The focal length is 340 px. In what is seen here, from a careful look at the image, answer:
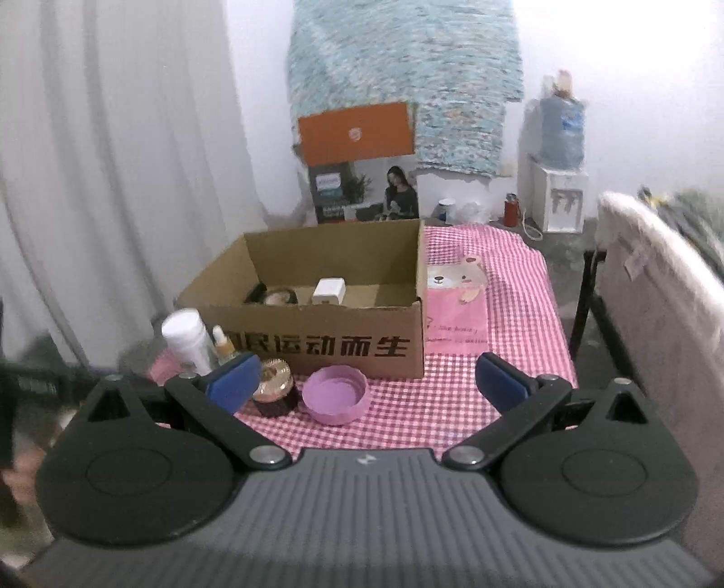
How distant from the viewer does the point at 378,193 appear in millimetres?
1396

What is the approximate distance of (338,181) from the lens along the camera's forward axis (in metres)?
1.379

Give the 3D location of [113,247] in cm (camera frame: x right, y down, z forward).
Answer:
(-102.8, -13.1, 108.9)

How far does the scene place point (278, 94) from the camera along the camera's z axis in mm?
1748

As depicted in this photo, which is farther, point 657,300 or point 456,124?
point 456,124

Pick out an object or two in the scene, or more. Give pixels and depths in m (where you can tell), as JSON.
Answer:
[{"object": "white bottle", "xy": [186, 339], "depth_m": 0.355}, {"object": "white cube", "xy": [329, 292], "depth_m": 0.535}, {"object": "water dispenser", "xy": [559, 181]}, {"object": "tape roll", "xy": [278, 296]}, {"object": "purple lid", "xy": [335, 394], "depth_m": 0.389}, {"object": "gold lid", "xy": [274, 389], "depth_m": 0.354}]

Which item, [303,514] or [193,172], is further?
[193,172]

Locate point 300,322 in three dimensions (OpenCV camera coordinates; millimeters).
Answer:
(-76, 48, 377)

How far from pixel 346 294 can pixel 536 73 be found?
179.9cm

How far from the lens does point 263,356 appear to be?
423 millimetres

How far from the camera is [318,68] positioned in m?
1.750

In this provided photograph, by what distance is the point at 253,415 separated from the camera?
37.2cm

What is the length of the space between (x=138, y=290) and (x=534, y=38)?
2.396 metres

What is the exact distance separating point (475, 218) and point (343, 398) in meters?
1.729

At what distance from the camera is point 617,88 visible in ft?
4.400

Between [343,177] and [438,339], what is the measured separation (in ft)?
3.505

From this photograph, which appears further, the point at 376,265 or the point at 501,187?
the point at 501,187

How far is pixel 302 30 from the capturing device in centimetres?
164.0
